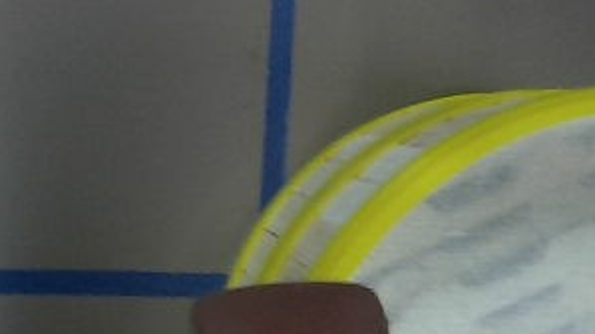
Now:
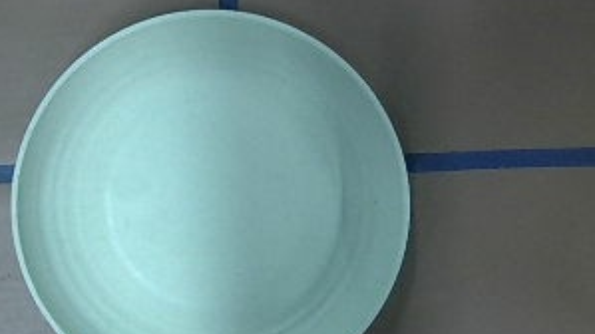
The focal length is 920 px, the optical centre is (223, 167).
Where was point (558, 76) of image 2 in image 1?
[99, 174]
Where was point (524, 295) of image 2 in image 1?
out of view
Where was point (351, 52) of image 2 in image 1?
out of view
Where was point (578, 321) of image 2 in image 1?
out of view
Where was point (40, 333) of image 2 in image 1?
out of view
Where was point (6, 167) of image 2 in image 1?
out of view
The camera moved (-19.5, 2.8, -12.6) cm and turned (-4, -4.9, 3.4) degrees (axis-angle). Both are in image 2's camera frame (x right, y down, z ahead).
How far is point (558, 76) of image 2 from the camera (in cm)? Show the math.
In image 1: (99, 174)
Lens distortion: small
With the camera's turn undone = (99, 174) rotated by (4, 4.9, -3.4) degrees = (177, 115)
Shift in x = 177 - 558 = -381 px
Pixels from centre = 177 - 223 = -46 px
Depth = (focal length × move right - pixels from centre × move ahead) / shift = (920 × (-19.5) - (-46) × (-12.6)) / (-381) = (-17940 - 579.6) / (-381) = -18519.6 / (-381) = 48.6 cm
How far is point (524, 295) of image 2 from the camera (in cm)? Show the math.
In image 1: out of view, so can't triangulate
Depth ≈ 49.8 cm
